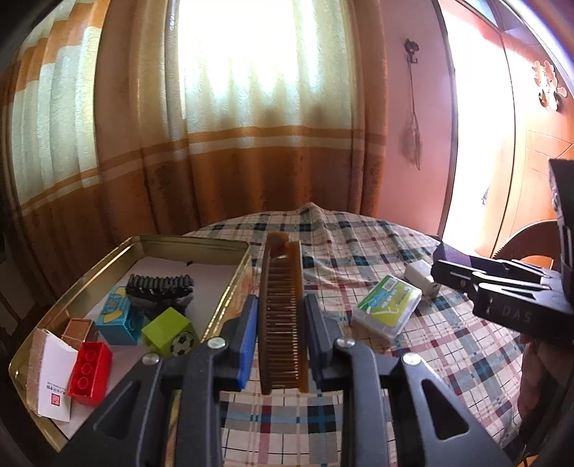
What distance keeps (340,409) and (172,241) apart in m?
0.29

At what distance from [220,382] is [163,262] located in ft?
0.91

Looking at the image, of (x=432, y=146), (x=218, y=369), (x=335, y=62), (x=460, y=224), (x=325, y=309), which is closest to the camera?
(x=218, y=369)

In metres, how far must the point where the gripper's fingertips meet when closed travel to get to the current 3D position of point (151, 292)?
0.13

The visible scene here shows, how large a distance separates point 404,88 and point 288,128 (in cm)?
54.4

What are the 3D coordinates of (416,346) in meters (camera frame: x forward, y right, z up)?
(0.170, 0.134, -0.100)

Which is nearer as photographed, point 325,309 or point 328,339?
point 328,339

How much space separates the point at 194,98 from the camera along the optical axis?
502 millimetres

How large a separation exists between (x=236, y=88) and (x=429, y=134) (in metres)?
0.79

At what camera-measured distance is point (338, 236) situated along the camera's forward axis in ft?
1.21

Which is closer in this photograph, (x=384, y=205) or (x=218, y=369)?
(x=218, y=369)

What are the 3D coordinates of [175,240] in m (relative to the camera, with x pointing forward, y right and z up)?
(0.287, -0.148, 0.008)

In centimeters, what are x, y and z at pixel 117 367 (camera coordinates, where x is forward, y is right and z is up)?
(14.0, -15.5, -11.5)

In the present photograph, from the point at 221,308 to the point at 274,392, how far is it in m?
0.08

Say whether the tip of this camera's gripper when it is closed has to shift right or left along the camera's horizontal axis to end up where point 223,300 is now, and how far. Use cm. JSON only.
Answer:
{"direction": "left", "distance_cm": 4.6}

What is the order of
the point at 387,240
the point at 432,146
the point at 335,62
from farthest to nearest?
the point at 432,146 → the point at 335,62 → the point at 387,240

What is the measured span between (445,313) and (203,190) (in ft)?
2.22

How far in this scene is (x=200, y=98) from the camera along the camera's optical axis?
0.51 m

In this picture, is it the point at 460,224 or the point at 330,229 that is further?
the point at 460,224

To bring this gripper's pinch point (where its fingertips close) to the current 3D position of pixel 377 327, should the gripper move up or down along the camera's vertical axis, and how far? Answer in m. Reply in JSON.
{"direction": "down", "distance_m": 0.040}

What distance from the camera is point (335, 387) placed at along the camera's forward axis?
0.07m

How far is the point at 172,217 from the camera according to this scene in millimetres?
700

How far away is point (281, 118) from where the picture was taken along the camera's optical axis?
0.58 m

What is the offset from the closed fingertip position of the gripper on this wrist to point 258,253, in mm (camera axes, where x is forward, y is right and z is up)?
(209, -35, 24)

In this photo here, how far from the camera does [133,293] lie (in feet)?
0.57

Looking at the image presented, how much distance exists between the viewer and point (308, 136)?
0.63 m

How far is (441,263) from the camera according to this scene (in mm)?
143
